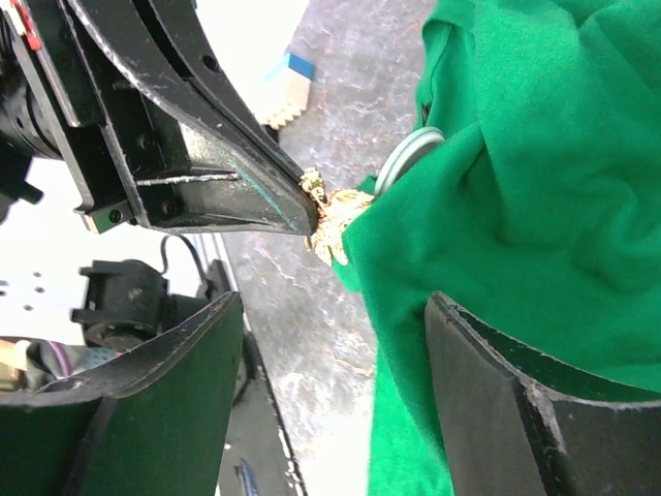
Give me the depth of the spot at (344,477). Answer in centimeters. Roughly 30.4 cm.
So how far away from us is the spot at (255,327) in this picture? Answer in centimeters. Roughly 46.1 cm.
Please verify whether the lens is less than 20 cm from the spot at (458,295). Yes.
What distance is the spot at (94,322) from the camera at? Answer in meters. Roughly 0.403 m.
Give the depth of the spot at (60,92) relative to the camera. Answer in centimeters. Roughly 16.9 cm.
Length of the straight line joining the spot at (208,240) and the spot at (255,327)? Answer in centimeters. Roughly 21.2 cm.
